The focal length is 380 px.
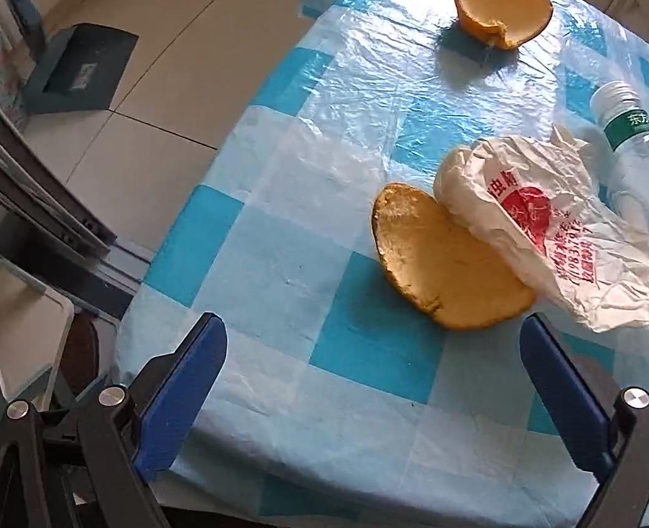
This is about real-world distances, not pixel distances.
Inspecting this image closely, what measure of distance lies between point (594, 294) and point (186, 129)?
0.728m

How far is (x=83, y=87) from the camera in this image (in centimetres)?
68.7

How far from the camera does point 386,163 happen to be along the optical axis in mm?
194

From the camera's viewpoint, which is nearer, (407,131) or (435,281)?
(435,281)

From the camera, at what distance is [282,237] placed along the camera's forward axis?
0.177m

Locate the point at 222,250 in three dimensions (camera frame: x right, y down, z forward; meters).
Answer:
(-0.047, -0.005, 0.172)

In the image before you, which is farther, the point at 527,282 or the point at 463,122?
the point at 463,122

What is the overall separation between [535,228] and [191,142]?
65.9 centimetres

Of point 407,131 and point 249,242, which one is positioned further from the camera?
point 407,131

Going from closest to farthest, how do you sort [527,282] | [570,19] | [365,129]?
[527,282]
[365,129]
[570,19]

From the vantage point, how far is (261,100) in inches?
7.86

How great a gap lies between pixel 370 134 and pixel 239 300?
11.2 cm

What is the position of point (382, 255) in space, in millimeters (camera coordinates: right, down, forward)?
(25, -4, 161)

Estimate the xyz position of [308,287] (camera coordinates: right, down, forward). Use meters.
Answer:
(-0.007, 0.010, 0.171)

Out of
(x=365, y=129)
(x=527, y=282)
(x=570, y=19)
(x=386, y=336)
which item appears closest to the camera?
(x=527, y=282)

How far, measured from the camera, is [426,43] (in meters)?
0.228

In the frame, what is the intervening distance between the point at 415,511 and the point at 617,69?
397 millimetres

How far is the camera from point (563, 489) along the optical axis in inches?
5.69

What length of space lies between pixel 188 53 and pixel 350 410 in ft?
2.818

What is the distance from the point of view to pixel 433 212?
16.7 centimetres

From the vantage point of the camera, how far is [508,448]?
0.153m

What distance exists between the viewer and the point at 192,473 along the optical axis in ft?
0.520

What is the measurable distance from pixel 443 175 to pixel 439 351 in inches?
3.16
